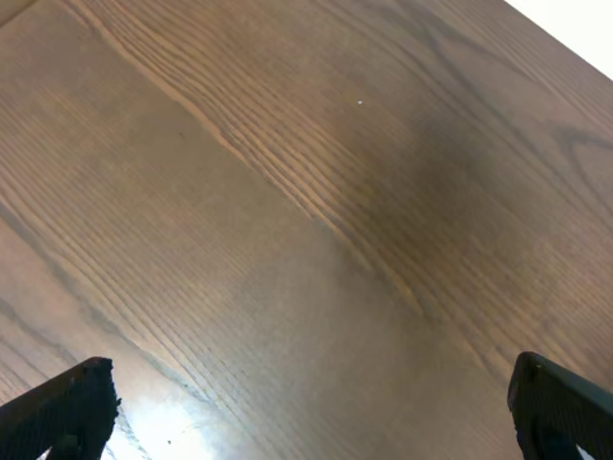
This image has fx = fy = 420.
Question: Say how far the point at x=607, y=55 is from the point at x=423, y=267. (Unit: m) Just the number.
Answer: 0.317

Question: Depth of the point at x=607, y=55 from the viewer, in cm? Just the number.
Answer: 45.0

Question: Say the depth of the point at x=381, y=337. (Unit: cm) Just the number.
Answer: 37.8

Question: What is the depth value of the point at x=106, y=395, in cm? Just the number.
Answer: 9.3

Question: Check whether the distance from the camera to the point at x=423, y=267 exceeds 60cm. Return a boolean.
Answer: false

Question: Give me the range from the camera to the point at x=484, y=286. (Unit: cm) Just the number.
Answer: 39.6

